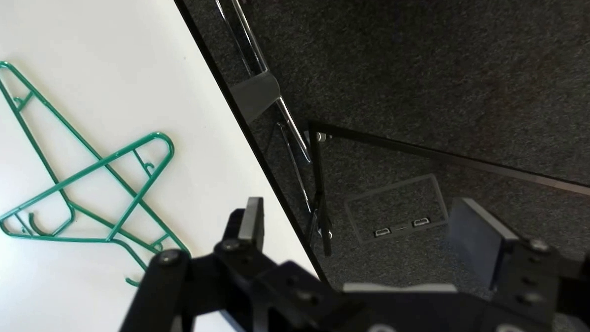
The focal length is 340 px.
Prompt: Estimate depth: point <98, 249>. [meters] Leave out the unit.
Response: 0.607

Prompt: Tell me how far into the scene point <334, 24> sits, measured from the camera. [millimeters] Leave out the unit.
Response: 1081

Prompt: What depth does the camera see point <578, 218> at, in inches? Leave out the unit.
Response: 46.6

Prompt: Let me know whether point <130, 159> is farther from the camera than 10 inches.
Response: Yes.

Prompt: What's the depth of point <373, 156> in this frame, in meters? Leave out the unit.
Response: 1.221

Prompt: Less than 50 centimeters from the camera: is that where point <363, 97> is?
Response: No.

